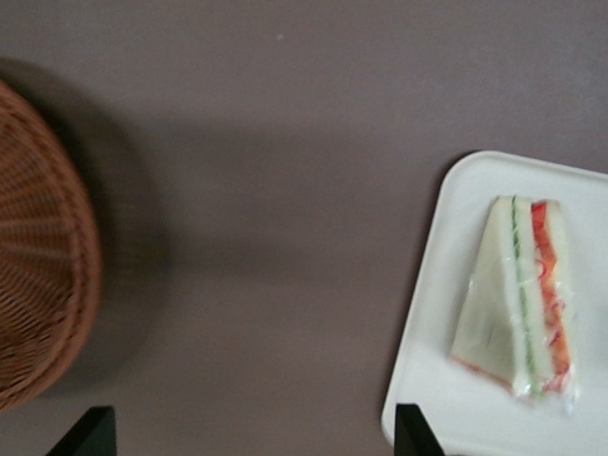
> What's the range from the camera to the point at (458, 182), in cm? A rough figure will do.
Roughly 37 centimeters.
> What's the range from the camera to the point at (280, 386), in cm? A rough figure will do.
Roughly 42 centimeters.
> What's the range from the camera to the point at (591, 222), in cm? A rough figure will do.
Roughly 37 centimeters.
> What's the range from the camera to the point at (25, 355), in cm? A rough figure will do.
Roughly 40 centimeters.
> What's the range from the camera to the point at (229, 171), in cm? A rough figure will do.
Roughly 39 centimeters.
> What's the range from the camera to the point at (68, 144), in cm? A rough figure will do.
Roughly 40 centimeters.
